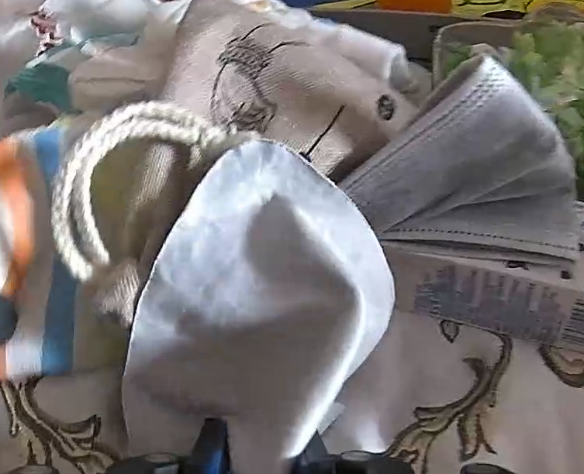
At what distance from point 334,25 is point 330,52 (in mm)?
19

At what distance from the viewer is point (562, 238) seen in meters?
0.204

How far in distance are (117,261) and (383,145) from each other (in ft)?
0.324

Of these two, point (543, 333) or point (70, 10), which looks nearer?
point (543, 333)

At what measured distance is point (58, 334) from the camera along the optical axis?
0.183 meters

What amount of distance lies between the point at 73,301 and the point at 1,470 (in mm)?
63

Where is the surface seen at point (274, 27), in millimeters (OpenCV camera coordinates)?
(-6, -80, 208)

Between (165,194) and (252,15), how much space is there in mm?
87

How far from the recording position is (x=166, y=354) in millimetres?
139

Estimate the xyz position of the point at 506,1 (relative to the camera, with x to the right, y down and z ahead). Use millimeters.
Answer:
(182, -202, 435)

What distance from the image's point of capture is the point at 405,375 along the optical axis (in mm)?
212

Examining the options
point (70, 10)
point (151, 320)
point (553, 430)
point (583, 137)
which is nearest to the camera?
point (151, 320)

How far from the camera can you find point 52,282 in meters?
0.185

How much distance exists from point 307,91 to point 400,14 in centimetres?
16.5

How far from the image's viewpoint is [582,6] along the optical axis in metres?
0.427

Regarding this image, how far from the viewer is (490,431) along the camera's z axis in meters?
0.184

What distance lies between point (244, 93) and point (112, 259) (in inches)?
2.98

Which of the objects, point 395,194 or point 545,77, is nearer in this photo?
point 395,194

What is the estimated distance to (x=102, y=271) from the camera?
16.6 centimetres

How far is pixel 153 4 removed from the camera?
0.962 feet

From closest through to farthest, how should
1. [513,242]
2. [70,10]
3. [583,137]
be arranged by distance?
[513,242]
[583,137]
[70,10]

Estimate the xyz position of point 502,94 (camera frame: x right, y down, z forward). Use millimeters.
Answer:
(67, -47, 173)

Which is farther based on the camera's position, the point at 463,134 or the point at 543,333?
the point at 543,333
